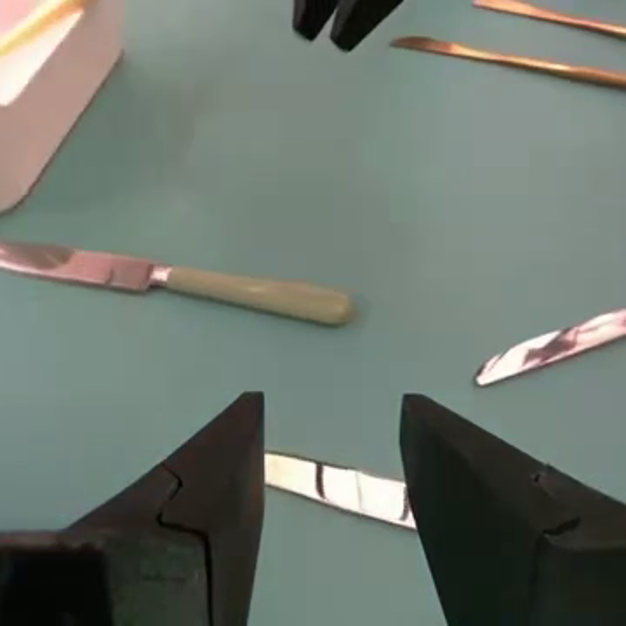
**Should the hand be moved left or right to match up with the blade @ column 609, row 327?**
right

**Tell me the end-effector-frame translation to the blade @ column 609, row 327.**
right 16.0 cm / down 4.9 cm / forward 17.8 cm

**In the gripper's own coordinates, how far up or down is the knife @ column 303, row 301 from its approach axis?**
down 3.4 cm

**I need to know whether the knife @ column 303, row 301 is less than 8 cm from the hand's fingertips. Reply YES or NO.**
NO

